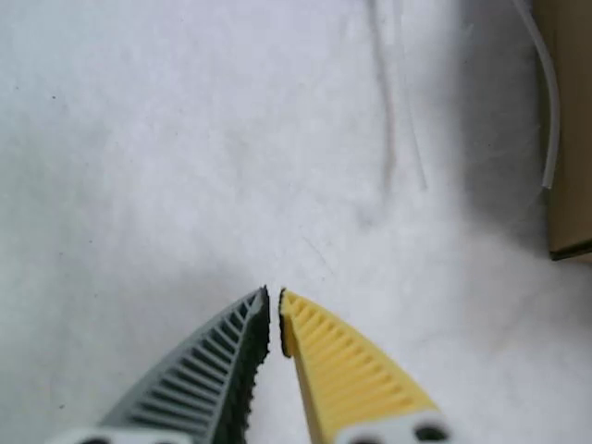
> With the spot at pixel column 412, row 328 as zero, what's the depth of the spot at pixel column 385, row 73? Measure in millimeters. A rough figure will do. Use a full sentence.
Relative to the camera, the spot at pixel column 385, row 73 is deeper than the spot at pixel column 412, row 328 by 26 mm.
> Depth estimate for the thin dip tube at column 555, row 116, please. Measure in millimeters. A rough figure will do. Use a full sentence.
The camera depth at the thin dip tube at column 555, row 116 is 157 mm.
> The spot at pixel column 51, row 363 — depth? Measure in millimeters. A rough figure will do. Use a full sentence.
The camera is separated from the spot at pixel column 51, row 363 by 156 mm.
